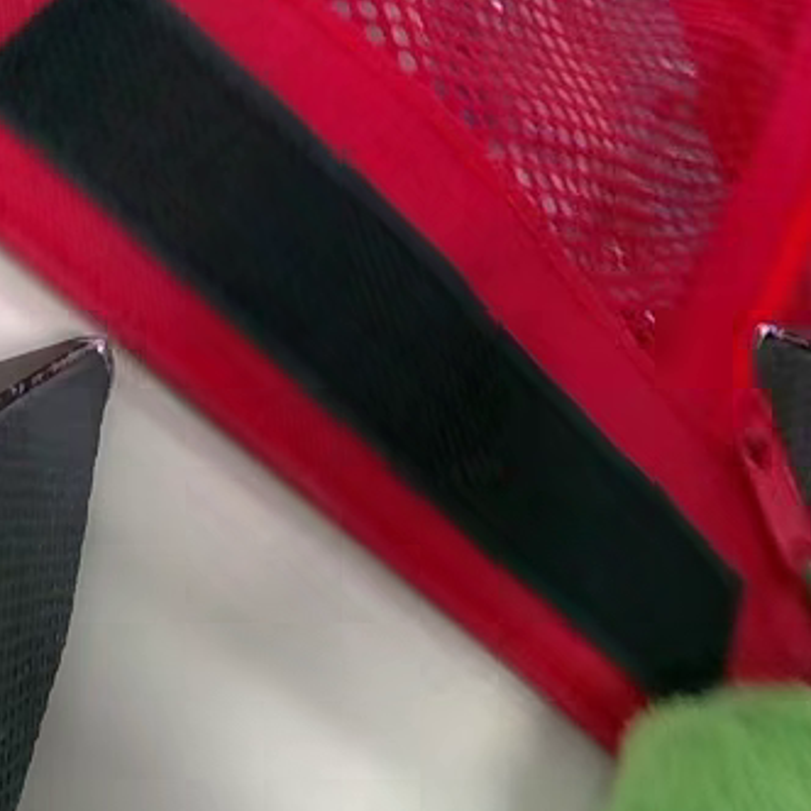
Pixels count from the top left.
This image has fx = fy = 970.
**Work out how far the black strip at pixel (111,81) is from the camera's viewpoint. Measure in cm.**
10.4cm.

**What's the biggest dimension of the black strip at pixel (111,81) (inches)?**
4.6in.

